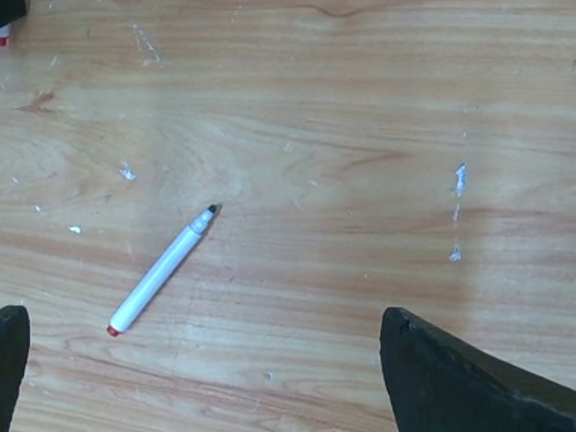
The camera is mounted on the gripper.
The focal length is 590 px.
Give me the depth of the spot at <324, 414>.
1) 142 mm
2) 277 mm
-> 2
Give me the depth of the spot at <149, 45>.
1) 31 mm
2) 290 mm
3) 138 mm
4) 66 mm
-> 2
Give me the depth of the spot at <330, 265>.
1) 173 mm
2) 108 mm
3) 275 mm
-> 3
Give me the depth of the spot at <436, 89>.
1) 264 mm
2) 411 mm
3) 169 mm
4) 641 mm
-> 1
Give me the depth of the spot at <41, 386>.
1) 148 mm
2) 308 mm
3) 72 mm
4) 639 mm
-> 2
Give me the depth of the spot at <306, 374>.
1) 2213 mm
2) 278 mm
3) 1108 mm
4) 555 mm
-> 2
